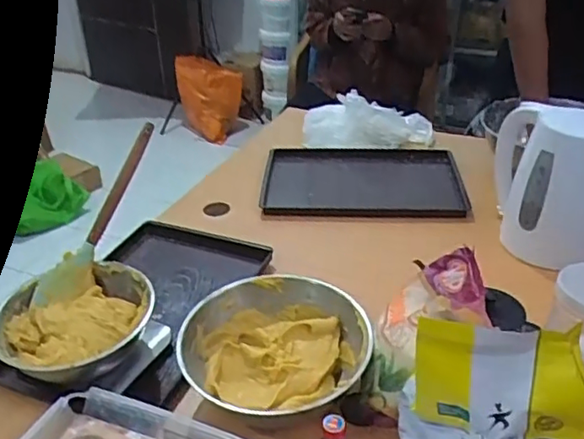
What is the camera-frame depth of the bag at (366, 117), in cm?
131.4
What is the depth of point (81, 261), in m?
0.804
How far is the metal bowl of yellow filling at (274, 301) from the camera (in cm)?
72.7
